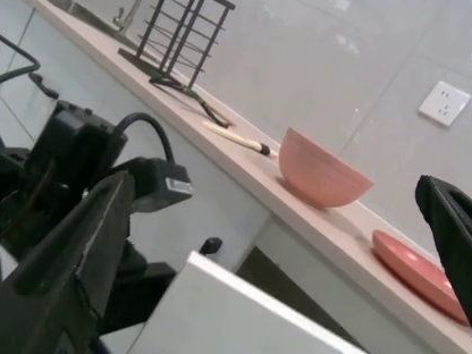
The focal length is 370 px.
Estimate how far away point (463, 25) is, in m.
0.862
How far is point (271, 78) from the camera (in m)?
1.147
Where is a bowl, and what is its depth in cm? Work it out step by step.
Position in the image: (323, 182)
Opposite edges: (279, 152), (353, 201)
Size in the image = sqrt((353 - 279)**2 + (201 - 152)**2) = 89 px
Real size ~ 12.0 cm
Depth = focal length * real size / size in the image = 370 * 12.0 / 89 = 49.9 cm
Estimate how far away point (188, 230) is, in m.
0.503
